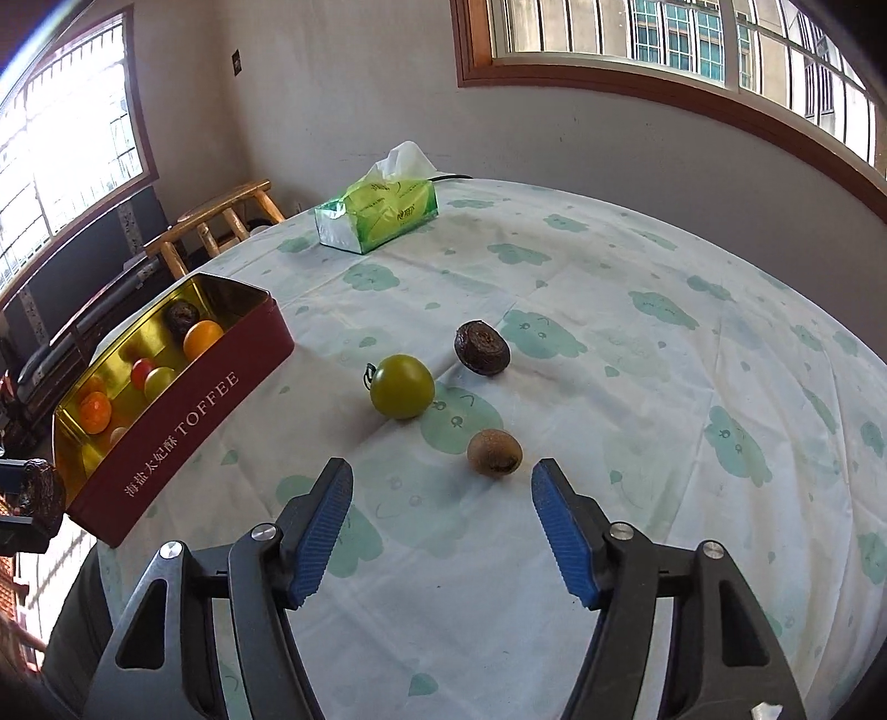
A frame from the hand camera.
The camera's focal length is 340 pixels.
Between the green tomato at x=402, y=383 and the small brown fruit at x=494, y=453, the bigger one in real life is the green tomato.
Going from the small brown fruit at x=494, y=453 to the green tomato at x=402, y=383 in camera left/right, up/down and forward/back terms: 5 centimetres to the left, 3 centimetres up and 3 centimetres forward.
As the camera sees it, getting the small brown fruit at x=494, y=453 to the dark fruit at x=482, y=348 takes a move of 0 centimetres to the left, 5 centimetres up and 5 centimetres forward.
